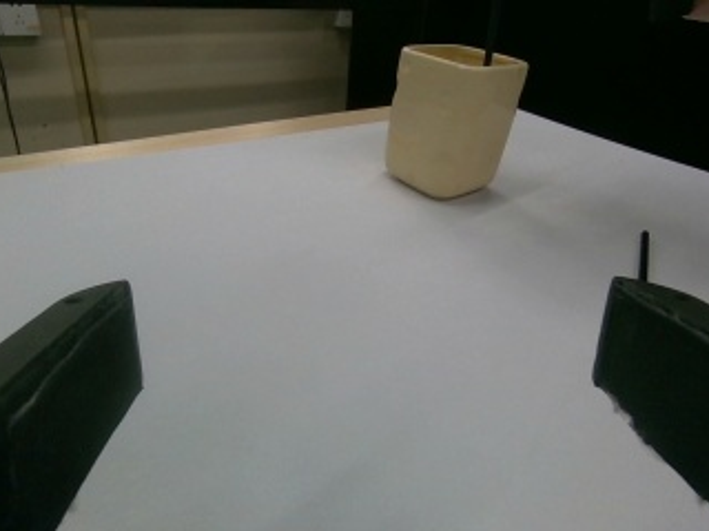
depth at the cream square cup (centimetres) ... 35.8
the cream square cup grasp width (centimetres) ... 9.9
